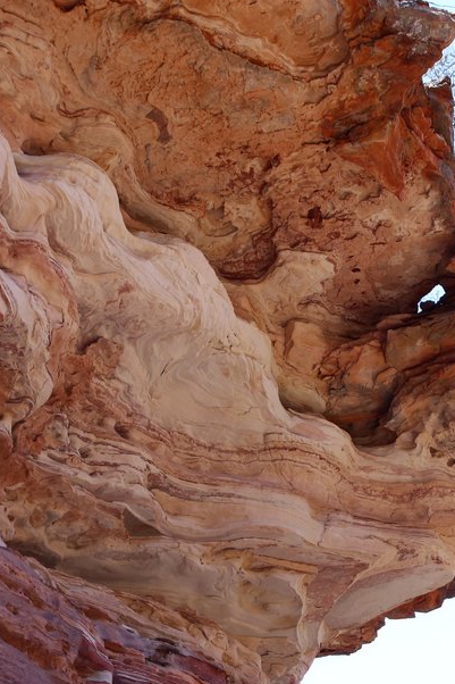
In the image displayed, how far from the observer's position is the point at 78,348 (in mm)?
10293

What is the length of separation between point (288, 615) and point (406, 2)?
20.1ft

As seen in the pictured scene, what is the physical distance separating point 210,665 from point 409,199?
4896 millimetres

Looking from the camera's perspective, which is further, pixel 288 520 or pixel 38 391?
pixel 288 520

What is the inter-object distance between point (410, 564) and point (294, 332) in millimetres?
2848

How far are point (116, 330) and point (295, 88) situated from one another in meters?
2.73

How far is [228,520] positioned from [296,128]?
3.79 m

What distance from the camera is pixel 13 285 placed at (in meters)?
8.68

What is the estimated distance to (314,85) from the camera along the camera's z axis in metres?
10.7

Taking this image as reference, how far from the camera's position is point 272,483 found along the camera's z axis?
458 inches

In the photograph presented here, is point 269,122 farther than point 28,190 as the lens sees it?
Yes

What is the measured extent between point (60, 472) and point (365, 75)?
445cm

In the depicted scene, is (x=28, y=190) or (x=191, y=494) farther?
(x=191, y=494)

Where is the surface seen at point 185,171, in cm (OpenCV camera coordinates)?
(-41, -166, 1146)

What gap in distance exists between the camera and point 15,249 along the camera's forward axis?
29.2ft

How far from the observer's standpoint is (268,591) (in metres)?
11.8

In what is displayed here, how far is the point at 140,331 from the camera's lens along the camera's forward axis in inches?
415

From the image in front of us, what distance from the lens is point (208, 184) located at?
11565 millimetres

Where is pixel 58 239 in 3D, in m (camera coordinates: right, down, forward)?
(-1.40, -0.85, 9.70)

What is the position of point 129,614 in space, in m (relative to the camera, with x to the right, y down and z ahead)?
(-0.90, 2.51, 10.60)

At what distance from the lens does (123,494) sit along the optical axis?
10581 millimetres
